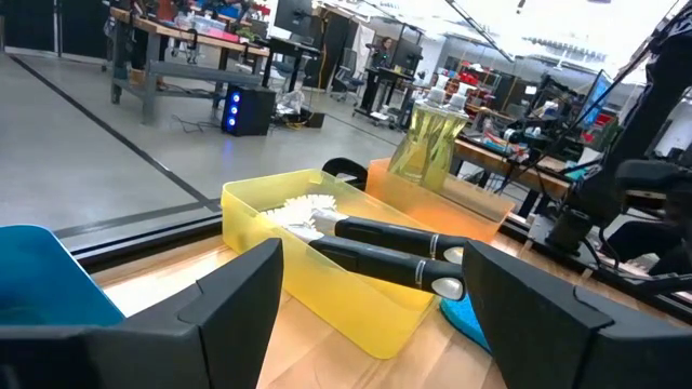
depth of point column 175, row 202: 203.3 cm
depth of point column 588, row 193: 61.9 cm
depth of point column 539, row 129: 169.9 cm
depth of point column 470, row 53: 456.8 cm
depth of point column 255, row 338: 8.1 cm
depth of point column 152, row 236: 36.1 cm
